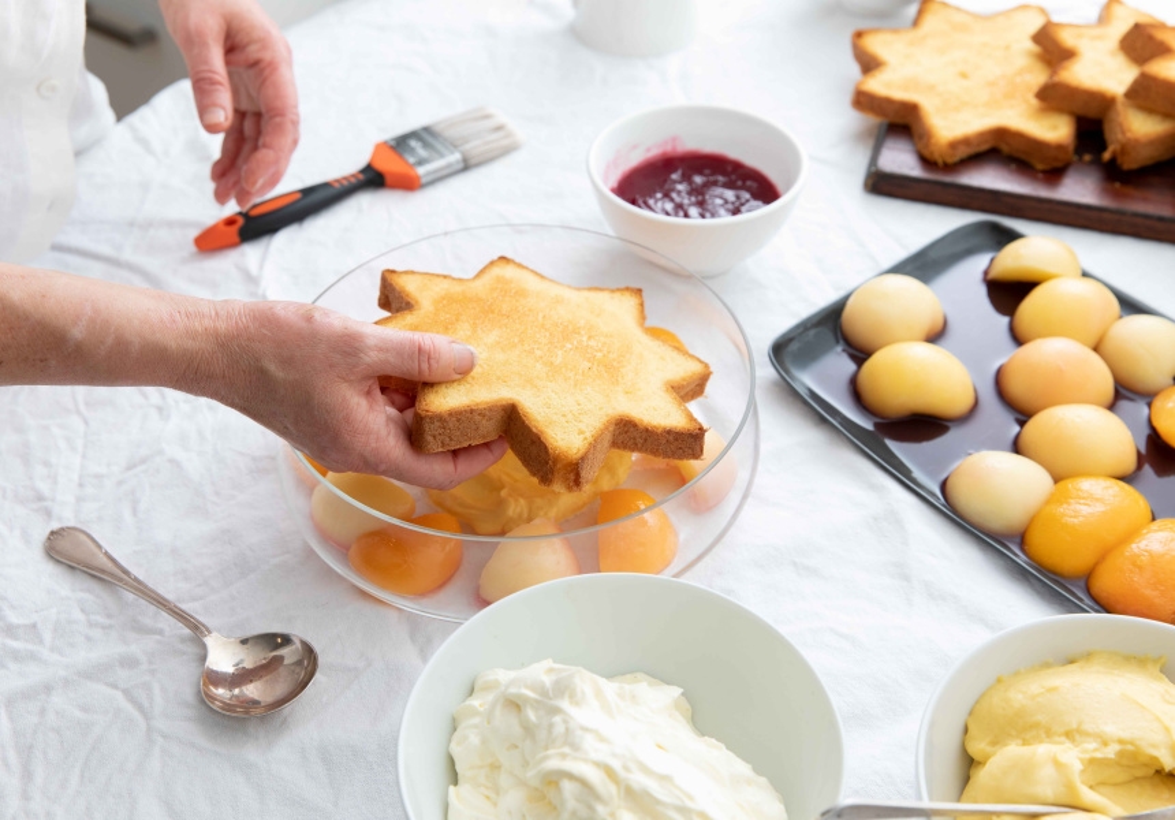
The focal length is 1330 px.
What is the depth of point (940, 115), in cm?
83.0
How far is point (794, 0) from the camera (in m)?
1.00
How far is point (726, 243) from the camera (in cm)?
73.4
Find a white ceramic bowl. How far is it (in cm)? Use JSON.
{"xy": [711, 138], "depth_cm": 79.6}
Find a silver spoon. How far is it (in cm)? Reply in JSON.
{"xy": [228, 658], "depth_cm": 59.8}
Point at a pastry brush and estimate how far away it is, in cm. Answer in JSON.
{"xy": [379, 171], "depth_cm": 84.0}
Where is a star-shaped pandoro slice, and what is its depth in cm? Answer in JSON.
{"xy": [548, 372], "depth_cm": 62.7}
